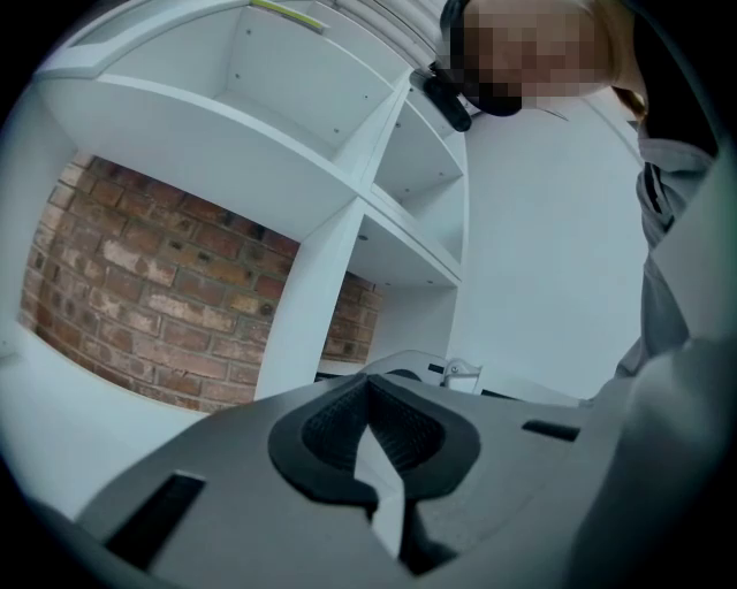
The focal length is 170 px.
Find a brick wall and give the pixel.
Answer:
(151, 300)

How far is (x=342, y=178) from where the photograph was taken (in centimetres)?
16.7

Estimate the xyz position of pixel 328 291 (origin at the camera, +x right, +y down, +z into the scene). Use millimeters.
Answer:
(-38, -1, 165)

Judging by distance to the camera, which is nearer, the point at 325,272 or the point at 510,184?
the point at 325,272

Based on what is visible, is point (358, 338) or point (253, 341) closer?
point (253, 341)

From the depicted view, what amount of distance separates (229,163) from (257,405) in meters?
0.262

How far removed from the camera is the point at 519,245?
1.716 ft

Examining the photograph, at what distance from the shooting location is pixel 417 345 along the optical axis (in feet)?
1.182

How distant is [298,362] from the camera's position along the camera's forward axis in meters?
0.164

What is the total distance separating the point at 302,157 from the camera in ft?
0.460

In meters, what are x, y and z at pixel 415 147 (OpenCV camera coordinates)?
(0.121, -0.375, 0.361)

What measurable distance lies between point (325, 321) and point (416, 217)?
0.461 meters

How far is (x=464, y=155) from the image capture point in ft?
1.417

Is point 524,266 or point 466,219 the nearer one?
point 466,219

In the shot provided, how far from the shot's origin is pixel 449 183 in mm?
426

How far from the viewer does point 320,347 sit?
15.9cm

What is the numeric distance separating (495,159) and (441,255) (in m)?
0.949

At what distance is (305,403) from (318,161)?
204mm
